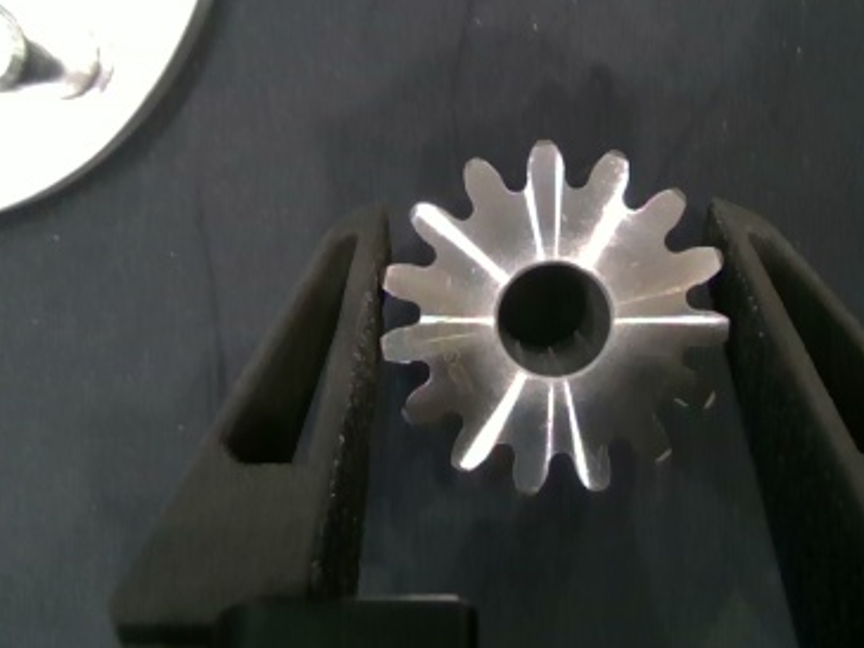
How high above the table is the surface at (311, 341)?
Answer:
About 5.9 centimetres.
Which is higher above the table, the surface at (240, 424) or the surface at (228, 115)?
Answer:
The surface at (240, 424).
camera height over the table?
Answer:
About 15.0 centimetres.
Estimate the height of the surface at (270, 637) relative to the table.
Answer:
About 9.7 centimetres.
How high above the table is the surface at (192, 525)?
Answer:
About 8.6 centimetres.
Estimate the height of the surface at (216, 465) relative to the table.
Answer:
About 8.0 centimetres.
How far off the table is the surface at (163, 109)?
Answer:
About 0.0 centimetres.
